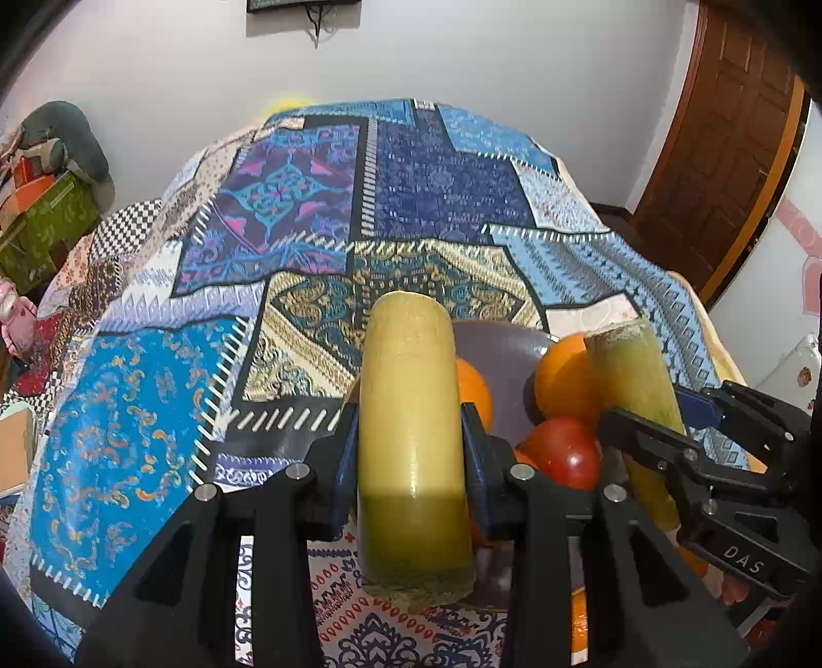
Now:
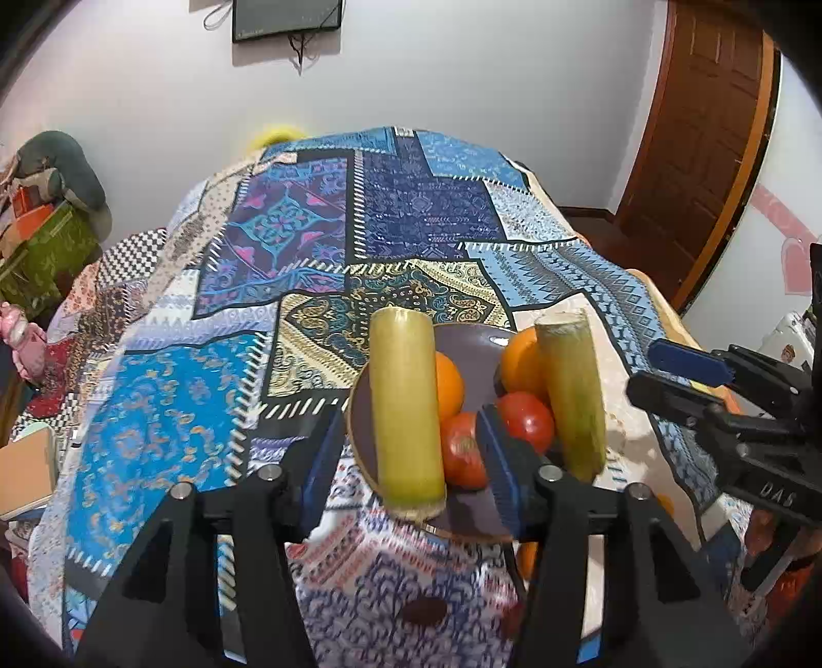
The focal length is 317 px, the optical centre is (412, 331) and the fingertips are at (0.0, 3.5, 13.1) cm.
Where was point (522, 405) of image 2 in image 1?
[567, 438]
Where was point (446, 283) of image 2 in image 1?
[467, 271]
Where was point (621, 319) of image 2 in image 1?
[666, 329]
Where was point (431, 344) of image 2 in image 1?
[450, 345]
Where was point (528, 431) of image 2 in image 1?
[572, 474]
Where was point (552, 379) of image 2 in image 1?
[615, 402]
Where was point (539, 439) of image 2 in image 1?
[584, 481]
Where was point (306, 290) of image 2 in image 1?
[300, 269]
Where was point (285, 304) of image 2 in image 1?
[274, 285]
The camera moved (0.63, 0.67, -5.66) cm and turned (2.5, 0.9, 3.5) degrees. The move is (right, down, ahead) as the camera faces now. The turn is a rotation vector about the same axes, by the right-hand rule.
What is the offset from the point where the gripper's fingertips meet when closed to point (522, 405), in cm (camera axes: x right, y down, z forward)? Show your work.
Match in image 1: (567, 438)
Lens distortion: too large to triangulate
Depth ≈ 19.0 cm
Right of the camera ≈ 7.0 cm
Down from the camera ≈ 4.7 cm
Offset = (right, down, depth) − fingertips = (7.0, 4.7, 19.0) − (0.0, 3.5, 13.1) = (7.0, 1.2, 5.9) cm
Would the fingertips close on that exact spot? no
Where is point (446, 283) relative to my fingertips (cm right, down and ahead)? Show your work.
Match in image 1: (467, 271)
Lens distortion: too large to triangulate
Depth ≈ 34.9 cm
Right of the camera = (x − centre x) × depth / focal length = (446 − 412) × 34.9 / 317 = 3.7 cm
Down from the camera = (y − centre y) × depth / focal length = (283 − 331) × 34.9 / 317 = -5.3 cm
Offset = (right, down, depth) − fingertips = (3.7, -5.3, 34.9) − (0.0, 3.5, 13.1) = (3.7, -8.8, 21.8) cm
Would the fingertips close on that exact spot? no
